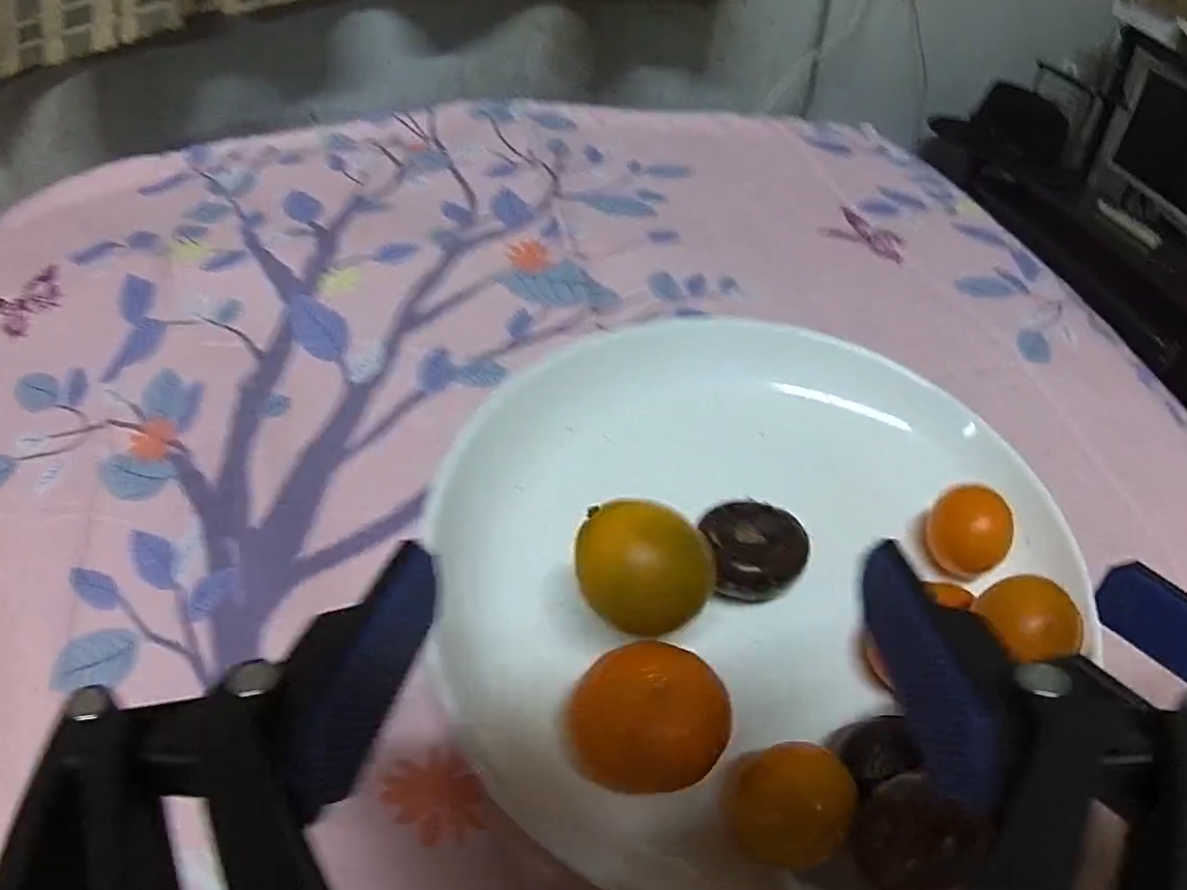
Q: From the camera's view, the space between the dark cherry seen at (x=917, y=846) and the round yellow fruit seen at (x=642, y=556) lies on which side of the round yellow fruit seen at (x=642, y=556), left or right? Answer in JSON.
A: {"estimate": "right"}
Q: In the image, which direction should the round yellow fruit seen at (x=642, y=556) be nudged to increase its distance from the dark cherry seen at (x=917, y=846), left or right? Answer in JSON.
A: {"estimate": "left"}
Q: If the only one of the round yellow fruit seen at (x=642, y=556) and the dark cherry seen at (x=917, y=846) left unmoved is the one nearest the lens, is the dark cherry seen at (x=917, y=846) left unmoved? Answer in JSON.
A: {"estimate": "yes"}
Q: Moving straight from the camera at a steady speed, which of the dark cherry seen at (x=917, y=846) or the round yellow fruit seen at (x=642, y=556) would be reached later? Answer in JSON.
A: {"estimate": "the round yellow fruit"}
